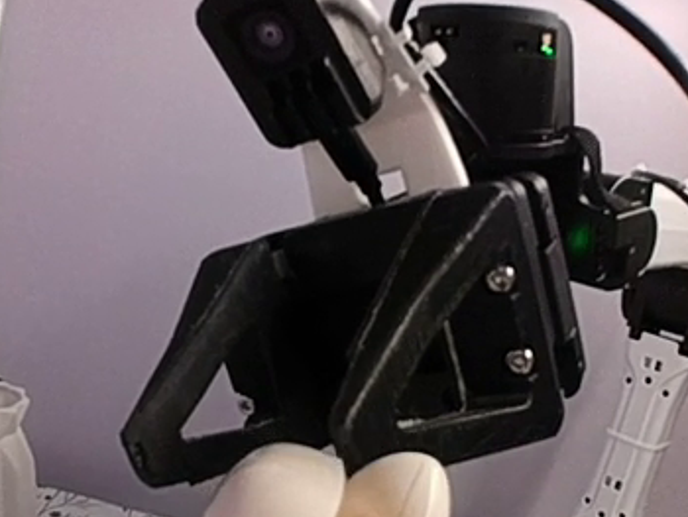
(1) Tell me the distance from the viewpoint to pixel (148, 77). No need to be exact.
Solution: 748 millimetres
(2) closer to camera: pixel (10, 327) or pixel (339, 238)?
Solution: pixel (339, 238)
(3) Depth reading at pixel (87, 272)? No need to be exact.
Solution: 780 millimetres
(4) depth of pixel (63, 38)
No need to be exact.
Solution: 754 millimetres
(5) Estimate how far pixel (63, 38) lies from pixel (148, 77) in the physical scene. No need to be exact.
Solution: 132 millimetres
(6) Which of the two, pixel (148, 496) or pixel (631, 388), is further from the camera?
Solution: pixel (148, 496)
